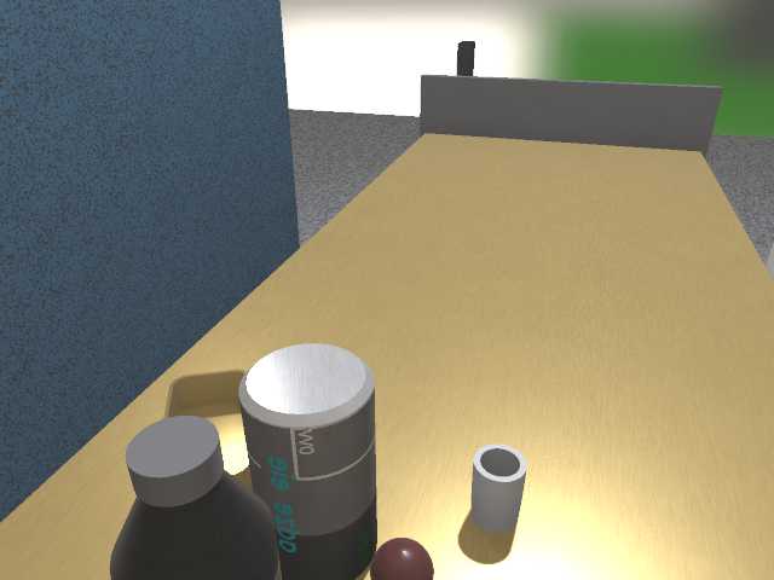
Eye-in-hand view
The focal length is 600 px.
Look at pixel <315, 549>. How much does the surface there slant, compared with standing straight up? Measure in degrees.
0

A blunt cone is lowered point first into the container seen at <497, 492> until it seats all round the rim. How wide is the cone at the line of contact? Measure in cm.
2.3

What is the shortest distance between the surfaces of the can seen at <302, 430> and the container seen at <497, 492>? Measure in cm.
5.9

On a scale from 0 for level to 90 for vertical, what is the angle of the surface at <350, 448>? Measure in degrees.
90

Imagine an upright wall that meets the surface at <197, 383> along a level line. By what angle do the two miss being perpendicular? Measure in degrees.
90

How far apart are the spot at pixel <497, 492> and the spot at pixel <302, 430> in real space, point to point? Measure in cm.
13.5

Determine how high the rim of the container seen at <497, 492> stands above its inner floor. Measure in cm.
3.9

